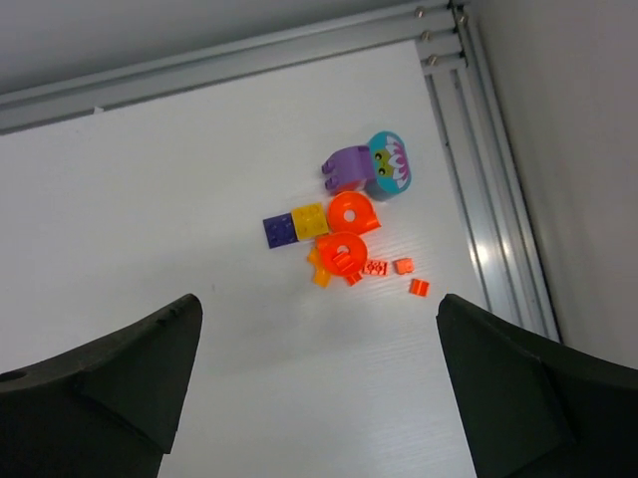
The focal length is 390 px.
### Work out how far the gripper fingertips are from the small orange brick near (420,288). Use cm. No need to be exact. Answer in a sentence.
The small orange brick near (420,288) lies roughly 27 cm from the fingertips.

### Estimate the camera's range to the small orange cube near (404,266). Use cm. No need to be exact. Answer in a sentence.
The range from the camera to the small orange cube near (404,266) is 40 cm.

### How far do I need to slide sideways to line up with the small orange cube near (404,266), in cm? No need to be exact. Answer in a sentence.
The lateral offset of the small orange cube near (404,266) from the gripper fingertips is 9 cm to the right.

